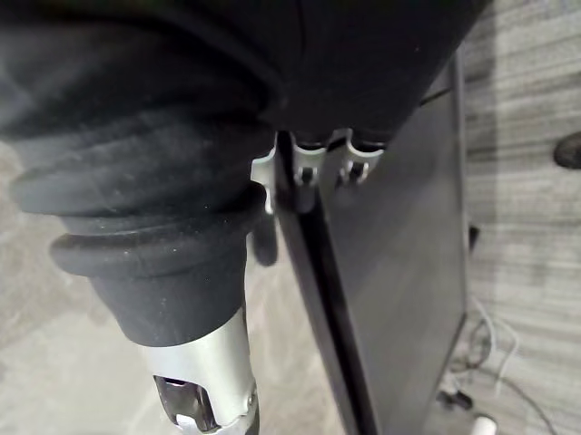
<question>Say the depth of pixel (518, 325). Roughly is fine. Write numbers in words.</question>
<answer>sixty-five centimetres</answer>
<question>From where the camera is, is pixel (424, 88) the more distant one compared to pixel (543, 249)? Yes or no?</question>
<answer>no</answer>
<question>Which would the camera see as farther away: pixel (240, 390) or pixel (571, 285)?</question>
<answer>pixel (571, 285)</answer>
<question>I'm checking: pixel (383, 83) further than 4.6 centimetres from the camera? Yes or no?</question>
<answer>yes</answer>
<question>what is distance of pixel (566, 399) to the camera
Roughly is fine. Write numbers in words.</question>
<answer>sixty-six centimetres</answer>
<question>How far apart are pixel (383, 83) and pixel (240, 390) in real space, point to point? Roughly is fine. Write numbers in words.</question>
<answer>nine centimetres</answer>
